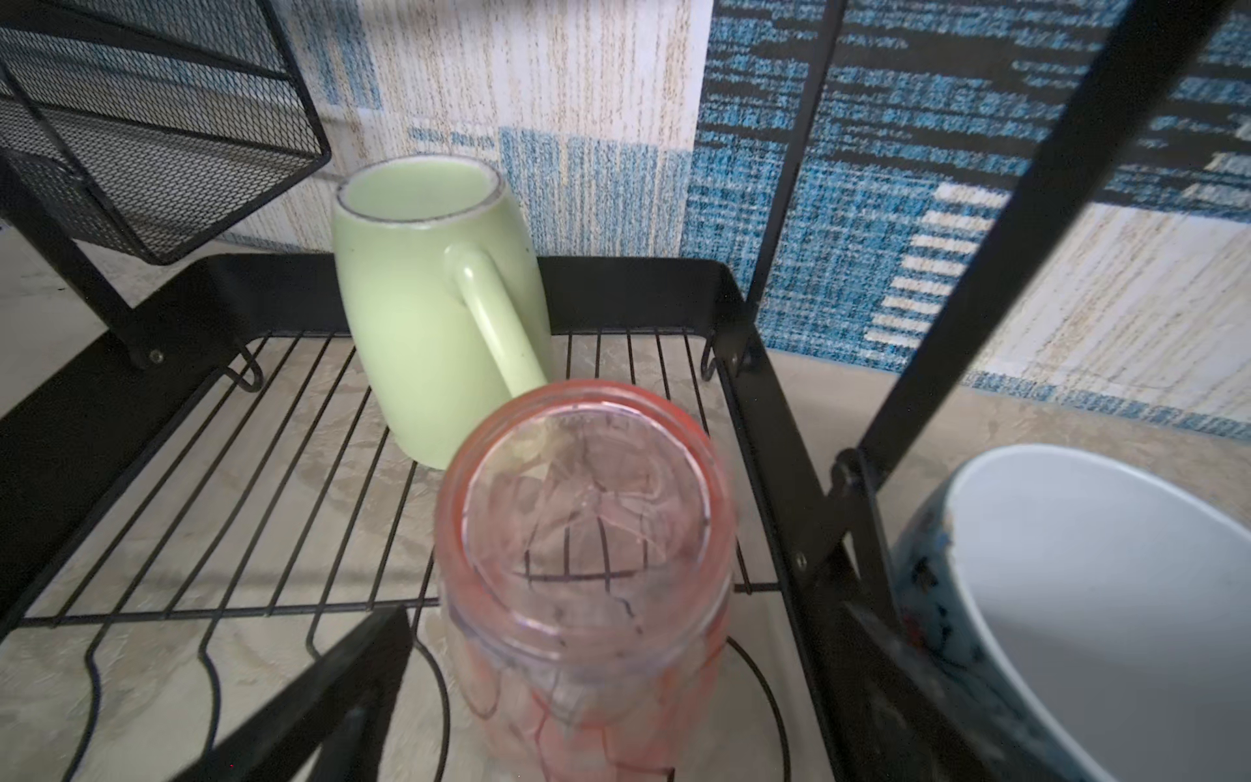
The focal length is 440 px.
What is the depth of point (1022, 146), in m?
0.232
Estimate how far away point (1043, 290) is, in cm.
27.1
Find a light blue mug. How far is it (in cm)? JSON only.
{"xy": [1070, 579], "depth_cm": 13.0}
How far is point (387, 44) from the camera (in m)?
0.276
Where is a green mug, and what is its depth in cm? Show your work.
Location: (440, 286)
Endpoints: (351, 331), (540, 281)
Apparent span = sqrt((540 - 351)**2 + (331 - 281)**2) = 196 px
Real span ~ 7.1 cm
Distance from the camera = focal length * real span / apparent span = 440 * 7.1 / 196 = 15.9 cm
